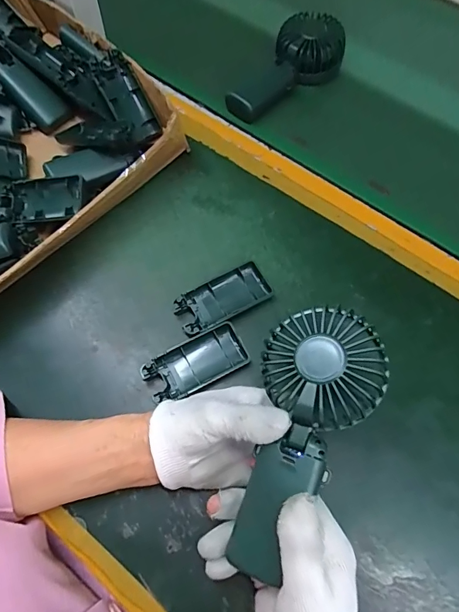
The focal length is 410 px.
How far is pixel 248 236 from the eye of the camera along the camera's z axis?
0.439 meters

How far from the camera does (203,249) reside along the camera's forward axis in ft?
1.420

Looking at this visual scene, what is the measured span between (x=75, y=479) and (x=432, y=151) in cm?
54.7

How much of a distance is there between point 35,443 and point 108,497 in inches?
3.24

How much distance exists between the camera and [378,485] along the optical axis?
1.112 ft

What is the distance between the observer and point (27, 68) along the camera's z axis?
18.50 inches

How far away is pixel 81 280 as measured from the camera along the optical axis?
1.372 feet

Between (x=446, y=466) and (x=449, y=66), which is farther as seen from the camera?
(x=449, y=66)

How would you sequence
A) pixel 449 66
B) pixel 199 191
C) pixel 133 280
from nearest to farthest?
1. pixel 133 280
2. pixel 199 191
3. pixel 449 66

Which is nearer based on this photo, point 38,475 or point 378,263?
point 38,475

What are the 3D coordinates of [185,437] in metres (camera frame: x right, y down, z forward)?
(-0.031, 0.094, 0.288)

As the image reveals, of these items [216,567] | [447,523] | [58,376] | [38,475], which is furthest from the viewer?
[58,376]

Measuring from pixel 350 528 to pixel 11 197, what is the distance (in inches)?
17.50

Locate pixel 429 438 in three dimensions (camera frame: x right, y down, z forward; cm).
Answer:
(17.6, 11.7, 35.8)

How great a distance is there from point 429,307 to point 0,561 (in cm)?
40.2

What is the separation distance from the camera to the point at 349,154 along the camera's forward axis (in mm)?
557

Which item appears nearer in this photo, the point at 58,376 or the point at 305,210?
the point at 58,376

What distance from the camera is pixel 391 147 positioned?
546 mm

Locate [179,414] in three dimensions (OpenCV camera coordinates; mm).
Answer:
(-36, 79, 296)

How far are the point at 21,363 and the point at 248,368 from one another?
0.216 meters

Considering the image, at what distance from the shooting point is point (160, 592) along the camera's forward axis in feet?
1.001

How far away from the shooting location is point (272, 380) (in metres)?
0.276

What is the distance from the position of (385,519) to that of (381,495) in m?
0.018
